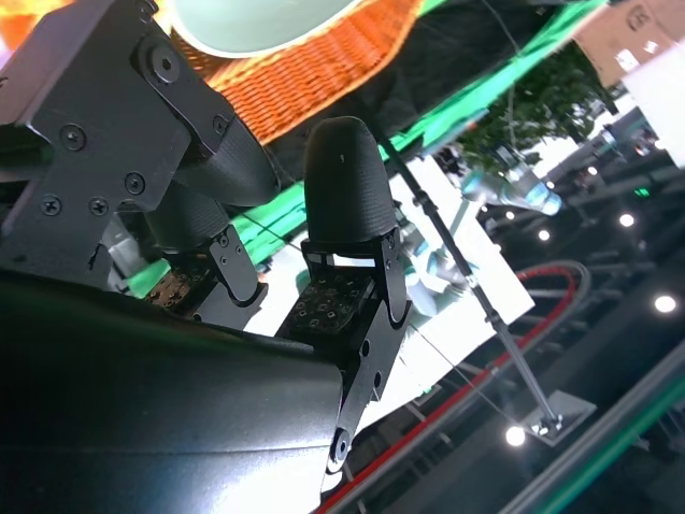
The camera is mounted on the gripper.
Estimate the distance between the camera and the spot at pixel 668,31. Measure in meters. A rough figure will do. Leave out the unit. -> 1.7
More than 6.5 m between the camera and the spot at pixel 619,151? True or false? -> False
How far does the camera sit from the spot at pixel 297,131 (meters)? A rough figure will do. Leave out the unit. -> 1.0
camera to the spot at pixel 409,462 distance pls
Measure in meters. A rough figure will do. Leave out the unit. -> 3.9
